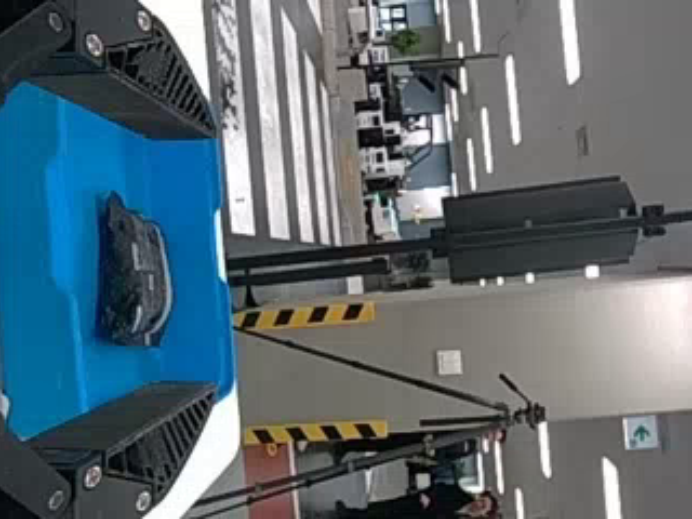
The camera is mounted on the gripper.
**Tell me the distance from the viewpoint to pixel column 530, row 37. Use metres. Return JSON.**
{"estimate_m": 5.257}

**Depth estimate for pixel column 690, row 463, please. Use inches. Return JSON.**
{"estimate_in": 108.8}

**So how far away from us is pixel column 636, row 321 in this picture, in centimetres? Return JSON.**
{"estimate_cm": 231.0}

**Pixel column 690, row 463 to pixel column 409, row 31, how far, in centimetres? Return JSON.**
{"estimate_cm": 652.4}

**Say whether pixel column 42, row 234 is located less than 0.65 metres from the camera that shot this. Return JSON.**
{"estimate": true}

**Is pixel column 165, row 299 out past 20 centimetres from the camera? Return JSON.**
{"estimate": true}

